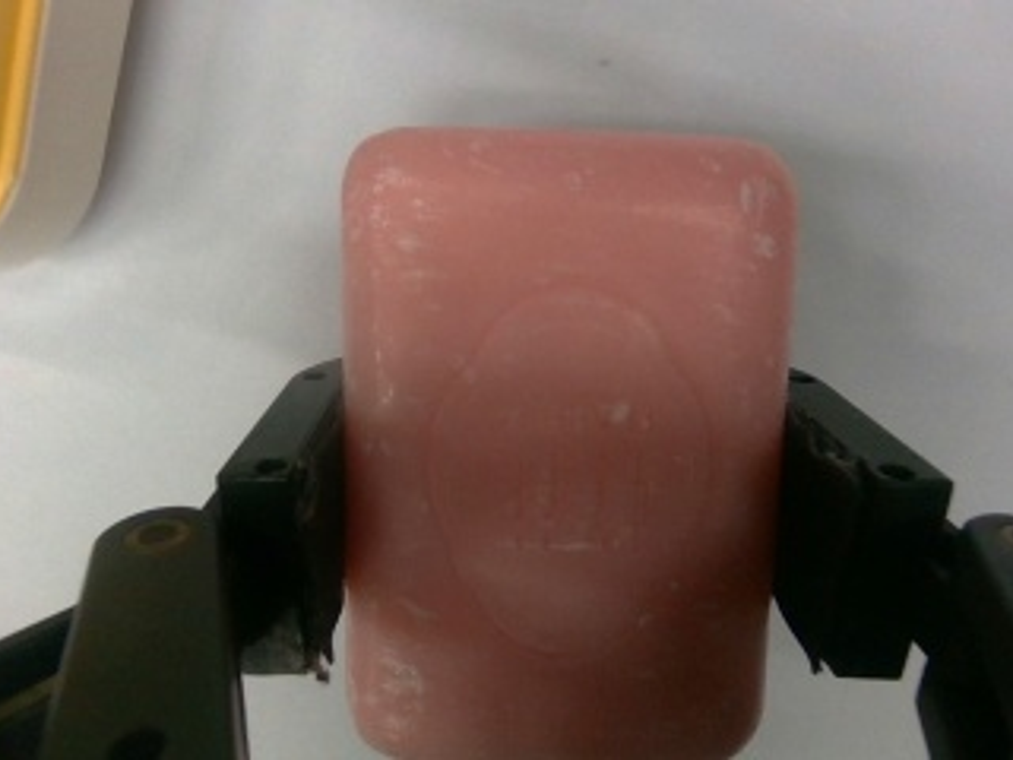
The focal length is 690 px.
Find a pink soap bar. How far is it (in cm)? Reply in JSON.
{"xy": [571, 261], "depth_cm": 6.6}
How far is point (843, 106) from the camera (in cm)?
11.4
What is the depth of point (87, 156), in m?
0.106
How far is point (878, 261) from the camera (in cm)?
11.8
